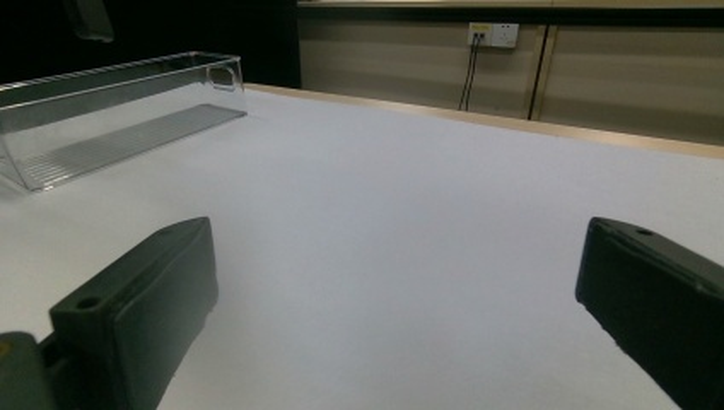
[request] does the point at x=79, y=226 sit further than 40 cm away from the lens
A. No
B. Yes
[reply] A. No
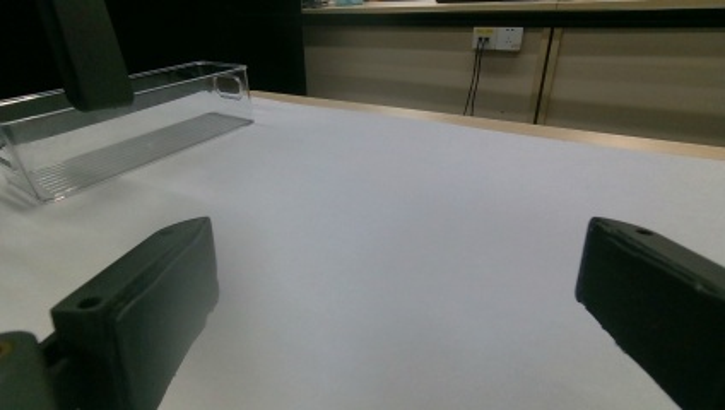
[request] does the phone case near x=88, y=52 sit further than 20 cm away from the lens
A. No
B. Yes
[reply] B. Yes
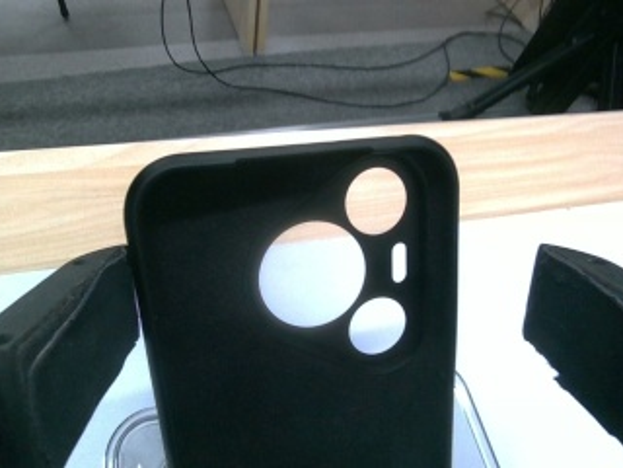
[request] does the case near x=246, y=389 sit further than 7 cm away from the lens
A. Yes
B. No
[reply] A. Yes
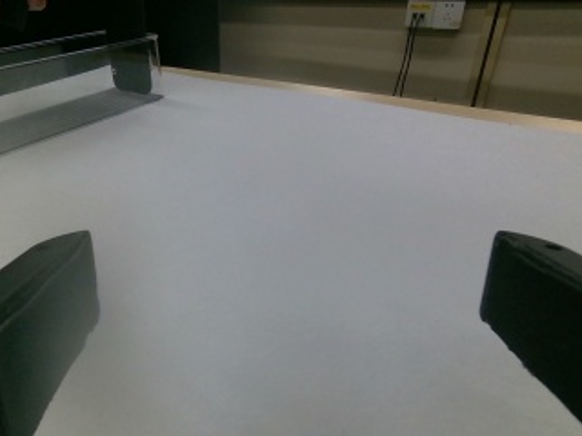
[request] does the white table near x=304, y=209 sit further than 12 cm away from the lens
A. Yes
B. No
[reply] A. Yes
